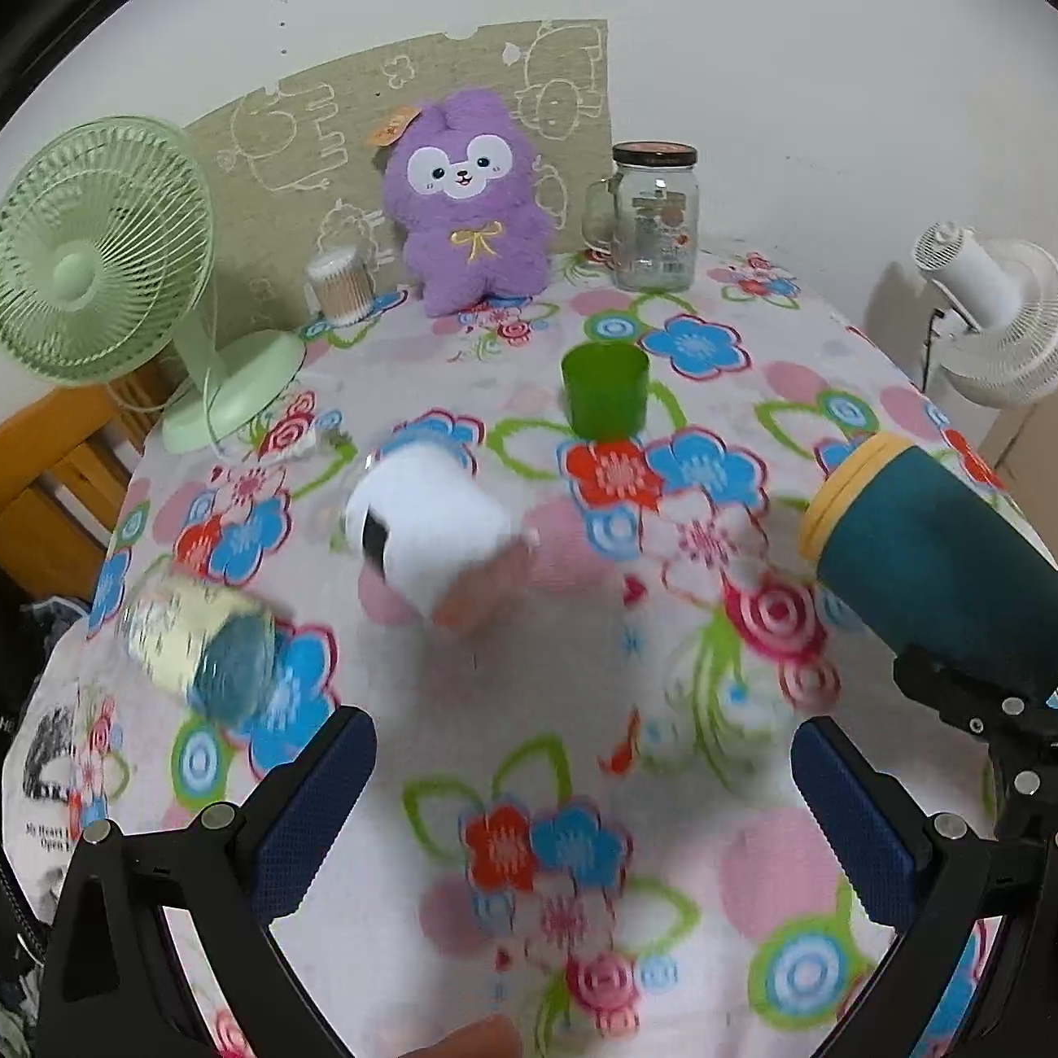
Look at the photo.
If a laser dot intended for the white fan fell on the green cup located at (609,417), would the dot be off to the right or left of where it should be?
Left.

Would the horizontal pixel coordinate of the centre be larger than that of the white fan?
No.

If a depth map placed the white fan at the distance where the green cup really is, would the mapped distance for the white fan be too low or too high?
Too low.

